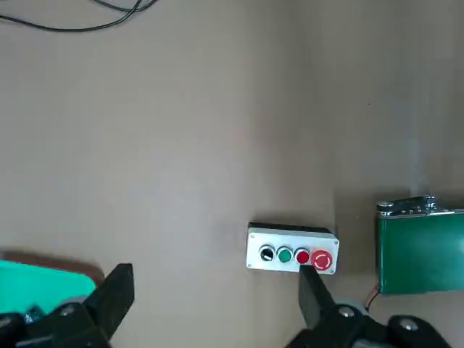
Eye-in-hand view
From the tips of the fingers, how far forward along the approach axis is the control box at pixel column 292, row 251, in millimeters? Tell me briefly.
Approximately 353 mm.

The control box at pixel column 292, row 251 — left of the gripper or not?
No

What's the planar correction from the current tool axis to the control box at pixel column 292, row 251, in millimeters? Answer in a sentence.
It's 112 mm to the right and 132 mm down in the gripper's frame.

